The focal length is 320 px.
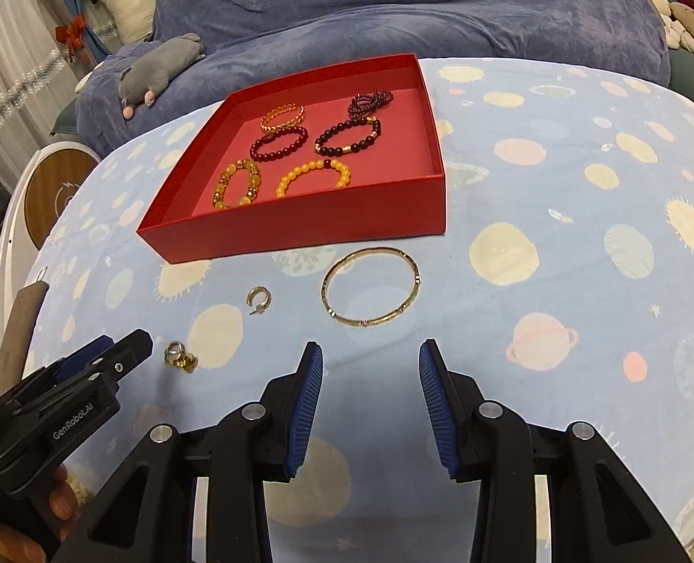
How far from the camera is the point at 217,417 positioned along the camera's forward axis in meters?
0.174

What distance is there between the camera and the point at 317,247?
223mm

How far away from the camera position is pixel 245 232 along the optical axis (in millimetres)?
214

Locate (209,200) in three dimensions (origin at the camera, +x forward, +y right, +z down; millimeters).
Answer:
(295, -141, -81)

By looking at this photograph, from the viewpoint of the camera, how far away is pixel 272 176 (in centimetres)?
28.8

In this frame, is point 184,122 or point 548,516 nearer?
point 548,516

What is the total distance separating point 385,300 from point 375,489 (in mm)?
108

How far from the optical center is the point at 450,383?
8.9 cm

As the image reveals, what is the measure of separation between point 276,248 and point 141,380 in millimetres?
153

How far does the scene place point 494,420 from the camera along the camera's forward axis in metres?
0.070

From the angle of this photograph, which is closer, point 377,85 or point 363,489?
point 363,489

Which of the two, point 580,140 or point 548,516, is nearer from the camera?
point 548,516

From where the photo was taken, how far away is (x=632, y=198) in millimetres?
175

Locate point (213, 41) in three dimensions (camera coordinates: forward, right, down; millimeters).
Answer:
(1054, -643, -1094)

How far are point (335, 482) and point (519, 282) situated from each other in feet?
0.504

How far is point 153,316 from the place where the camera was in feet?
0.765

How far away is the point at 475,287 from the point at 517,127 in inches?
7.48
